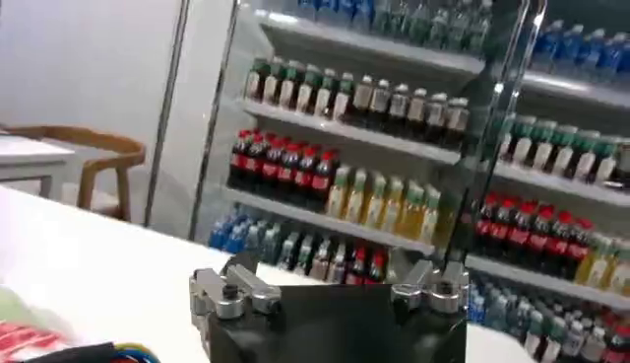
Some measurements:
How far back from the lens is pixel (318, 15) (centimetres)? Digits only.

126.9

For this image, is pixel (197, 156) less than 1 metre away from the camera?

No.

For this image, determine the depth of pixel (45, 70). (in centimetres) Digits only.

202.6

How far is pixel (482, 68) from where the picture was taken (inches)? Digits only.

46.8

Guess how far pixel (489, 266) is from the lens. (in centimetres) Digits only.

117.8

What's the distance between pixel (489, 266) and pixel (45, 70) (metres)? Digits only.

2.687

